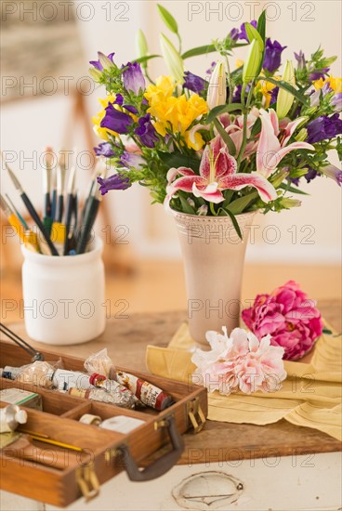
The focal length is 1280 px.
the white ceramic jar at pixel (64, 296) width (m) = 0.14
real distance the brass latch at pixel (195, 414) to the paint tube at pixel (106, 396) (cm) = 13
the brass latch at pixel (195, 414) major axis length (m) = 0.05
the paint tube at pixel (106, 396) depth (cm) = 189
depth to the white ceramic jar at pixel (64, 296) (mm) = 2167
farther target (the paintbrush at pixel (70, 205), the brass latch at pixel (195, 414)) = paintbrush
